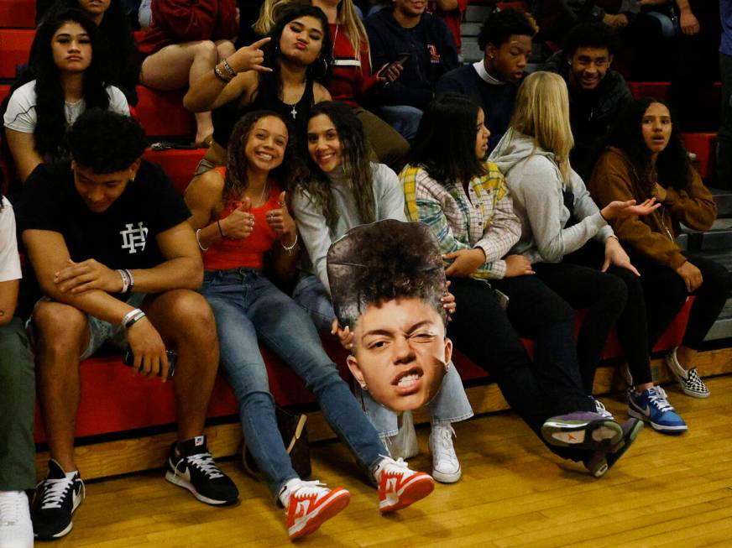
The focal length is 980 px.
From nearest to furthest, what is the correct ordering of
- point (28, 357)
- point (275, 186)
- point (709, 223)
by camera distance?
point (28, 357), point (275, 186), point (709, 223)

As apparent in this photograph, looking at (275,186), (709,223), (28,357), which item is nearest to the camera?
(28,357)

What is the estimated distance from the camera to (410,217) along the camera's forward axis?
278cm

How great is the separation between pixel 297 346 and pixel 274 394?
235 millimetres

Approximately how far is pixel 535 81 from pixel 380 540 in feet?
5.18

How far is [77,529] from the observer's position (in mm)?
2270

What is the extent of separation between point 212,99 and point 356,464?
1.19 m

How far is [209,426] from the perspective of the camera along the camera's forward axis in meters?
2.69

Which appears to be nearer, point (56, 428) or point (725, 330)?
point (56, 428)

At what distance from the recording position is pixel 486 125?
3.57m

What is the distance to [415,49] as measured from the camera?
12.5 ft

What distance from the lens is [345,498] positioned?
2.17m

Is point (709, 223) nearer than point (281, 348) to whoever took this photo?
No

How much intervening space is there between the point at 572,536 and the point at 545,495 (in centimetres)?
25

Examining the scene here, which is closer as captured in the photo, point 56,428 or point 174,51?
point 56,428

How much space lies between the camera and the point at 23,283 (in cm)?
249

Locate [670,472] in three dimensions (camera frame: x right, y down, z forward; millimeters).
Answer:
(829, 542, 2668)

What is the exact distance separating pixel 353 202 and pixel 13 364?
3.30 ft

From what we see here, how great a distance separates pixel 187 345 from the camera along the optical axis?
2447 mm

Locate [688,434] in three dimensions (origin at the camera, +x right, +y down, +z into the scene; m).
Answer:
(0.98, 0.49, 2.99)

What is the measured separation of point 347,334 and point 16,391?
29.4 inches

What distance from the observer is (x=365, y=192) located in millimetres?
2703

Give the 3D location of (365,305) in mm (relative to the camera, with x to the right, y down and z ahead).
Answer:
(-1, 67, 2100)
